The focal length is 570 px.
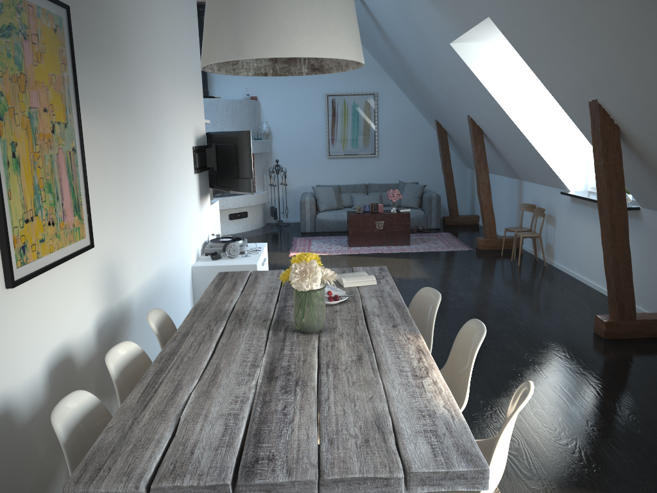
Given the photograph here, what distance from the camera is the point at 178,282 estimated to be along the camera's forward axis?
4.75 metres

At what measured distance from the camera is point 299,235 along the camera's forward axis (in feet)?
31.7

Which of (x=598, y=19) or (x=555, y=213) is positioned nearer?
(x=598, y=19)

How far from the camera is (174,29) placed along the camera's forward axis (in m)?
4.91

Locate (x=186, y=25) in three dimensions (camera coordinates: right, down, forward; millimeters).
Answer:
(-1338, -2075, 5356)

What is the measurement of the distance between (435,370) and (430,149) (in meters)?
9.16

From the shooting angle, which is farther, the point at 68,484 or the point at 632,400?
the point at 632,400

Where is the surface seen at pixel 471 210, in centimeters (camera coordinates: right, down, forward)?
(270, -67, 1072)

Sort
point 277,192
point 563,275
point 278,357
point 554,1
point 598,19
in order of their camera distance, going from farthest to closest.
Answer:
1. point 277,192
2. point 563,275
3. point 554,1
4. point 598,19
5. point 278,357

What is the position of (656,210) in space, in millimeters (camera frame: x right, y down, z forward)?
(2777, -307, 4814)

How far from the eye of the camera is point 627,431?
124 inches

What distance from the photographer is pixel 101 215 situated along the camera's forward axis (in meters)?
3.14

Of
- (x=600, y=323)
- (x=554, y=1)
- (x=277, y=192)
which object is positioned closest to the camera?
(x=554, y=1)

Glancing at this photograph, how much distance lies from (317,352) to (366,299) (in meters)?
0.77

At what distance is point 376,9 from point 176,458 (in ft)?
23.6

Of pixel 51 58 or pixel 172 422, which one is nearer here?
pixel 172 422

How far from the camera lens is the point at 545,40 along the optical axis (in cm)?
419

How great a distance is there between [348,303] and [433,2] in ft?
12.6

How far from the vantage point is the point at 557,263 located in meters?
6.90

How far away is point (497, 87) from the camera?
6232 millimetres

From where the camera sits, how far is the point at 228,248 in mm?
5468

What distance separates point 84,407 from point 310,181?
913 centimetres

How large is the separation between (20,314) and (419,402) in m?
1.59
